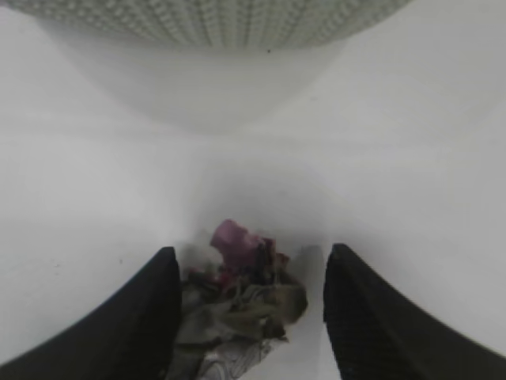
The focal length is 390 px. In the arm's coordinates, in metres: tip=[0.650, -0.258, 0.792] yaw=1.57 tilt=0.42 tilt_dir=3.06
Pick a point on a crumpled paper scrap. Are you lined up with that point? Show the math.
Crumpled paper scrap: pixel (236, 305)
Going straight down, the gripper lands at: (250, 255)
Offset right in the image ≈ -0.005 m
Offset up in the image ≈ -0.013 m
Image right, in the arm's axes = (cos(yaw), sin(yaw)) = (cos(1.57), sin(1.57)) = (0.001, 1.000)
Image up, in the arm's axes = (-sin(yaw), cos(yaw)) = (-1.000, 0.001)
Move = offset right · image right + offset up · image up = -0.005 · (0.001, 1.000) + (-0.013) · (-1.000, 0.001) = (0.013, -0.005) m
Goal = tip + move = (0.650, -0.258) + (0.013, -0.005) = (0.663, -0.263) m
Distance to move = √(0.013² + (-0.005)²) = 0.014 m
Lined up (within 0.02 m)? 0.014 < 0.02, so yes
